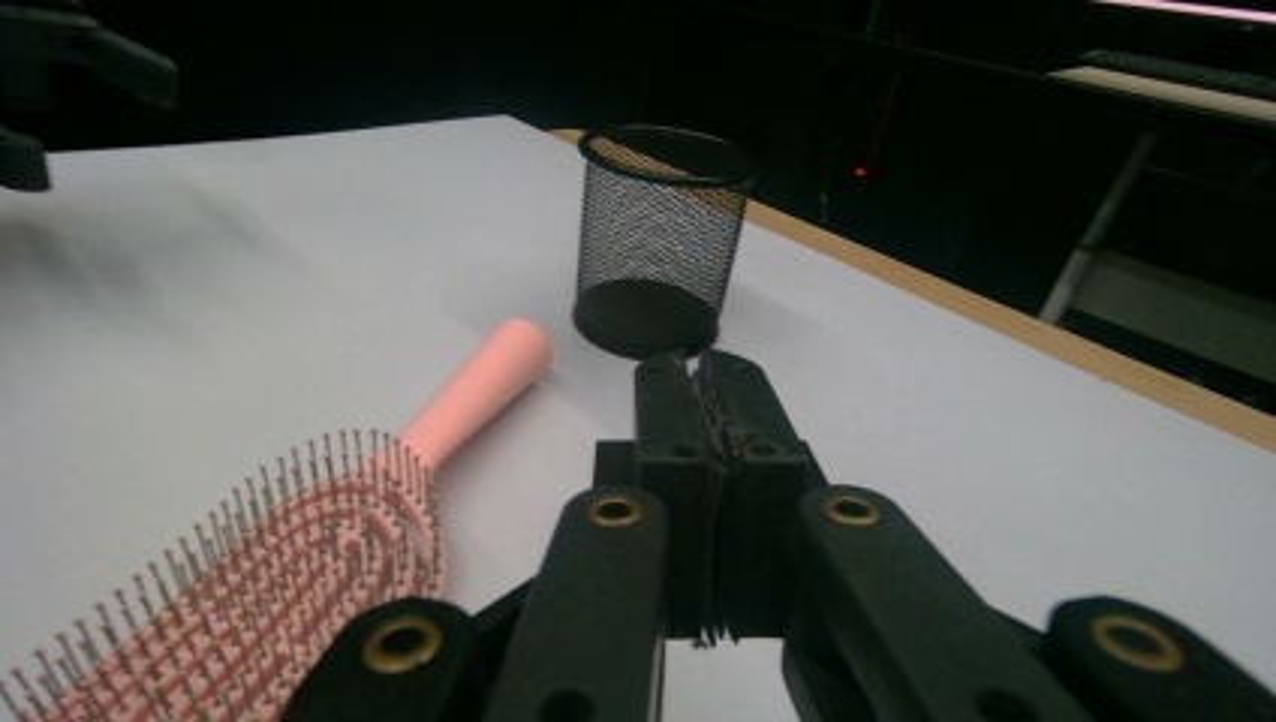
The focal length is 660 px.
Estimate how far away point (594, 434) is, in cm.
28.5
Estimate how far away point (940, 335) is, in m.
0.405
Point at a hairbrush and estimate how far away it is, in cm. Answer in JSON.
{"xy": [200, 642], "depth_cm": 17.8}
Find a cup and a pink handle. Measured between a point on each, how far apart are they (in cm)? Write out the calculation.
Cup: pixel (687, 218), depth: about 30.2 cm
Pink handle: pixel (507, 365), depth: about 27.7 cm
Difference in the image plane: about 10.3 cm
Depth difference = 30.2 - 27.7 = 2.5 cm
Total distance = sqrt(difference in the image plane^2 + depth difference^2) = sqrt(10.3^2 + 2.5^2) = 10.6 cm
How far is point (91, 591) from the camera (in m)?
0.196
